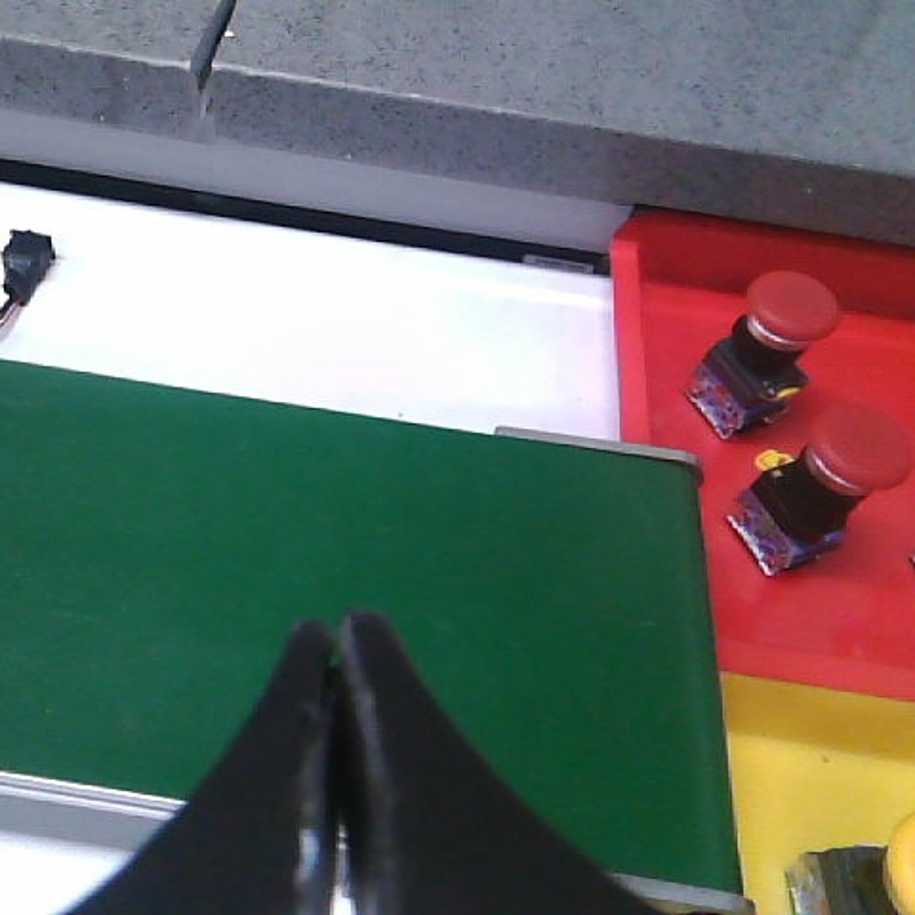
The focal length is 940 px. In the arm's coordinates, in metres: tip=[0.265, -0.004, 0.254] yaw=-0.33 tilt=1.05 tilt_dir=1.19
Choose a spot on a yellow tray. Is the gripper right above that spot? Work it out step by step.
Yellow tray: pixel (833, 767)
Where the gripper would land: below the image
Error right in the image: about 0.200 m
Error up in the image: about 0.078 m
Image right, in the arm's axes = (cos(yaw), sin(yaw)) = (cos(-0.33), sin(-0.33)) = (0.946, -0.324)
Image up, in the arm's axes = (-sin(yaw), cos(yaw)) = (0.324, 0.946)
Move = error right * image right + error up * image up = 0.200 * (0.946, -0.324) + 0.078 * (0.324, 0.946) = (0.214, 0.009) m
Goal = tip + move = (0.265, -0.004) + (0.214, 0.009) = (0.479, 0.005) m
Distance to move = sqrt(0.214^2 + 0.009^2) = 0.214 m
Lined up (within 0.02 m)? 0.214 >= 0.02, so no
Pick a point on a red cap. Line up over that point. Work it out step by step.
Red cap: pixel (790, 304)
Where the gripper would land: below the image
Error right in the image: about 0.198 m
Error up in the image: about 0.239 m
Image right, in the arm's axes = (cos(yaw), sin(yaw)) = (cos(-0.33), sin(-0.33)) = (0.946, -0.324)
Image up, in the arm's axes = (-sin(yaw), cos(yaw)) = (0.324, 0.946)
Move = error right * image right + error up * image up = 0.198 * (0.946, -0.324) + 0.239 * (0.324, 0.946) = (0.265, 0.162) m
Goal = tip + move = (0.265, -0.004) + (0.265, 0.162) = (0.530, 0.158) m
Distance to move = sqrt(0.265^2 + 0.162^2) = 0.311 m
Lined up already (within 0.02 m)? 0.311 >= 0.02, so no
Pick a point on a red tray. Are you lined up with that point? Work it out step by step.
Red tray: pixel (851, 620)
Where the gripper would land: below the image
Error right in the image: about 0.227 m
Error up in the image: about 0.138 m
Image right, in the arm's axes = (cos(yaw), sin(yaw)) = (cos(-0.33), sin(-0.33)) = (0.946, -0.324)
Image up, in the arm's axes = (-sin(yaw), cos(yaw)) = (0.324, 0.946)
Move = error right * image right + error up * image up = 0.227 * (0.946, -0.324) + 0.138 * (0.324, 0.946) = (0.259, 0.057) m
Goal = tip + move = (0.265, -0.004) + (0.259, 0.057) = (0.524, 0.053) m
Distance to move = sqrt(0.259^2 + 0.057^2) = 0.265 m
Lined up (within 0.02 m)? 0.265 >= 0.02, so no
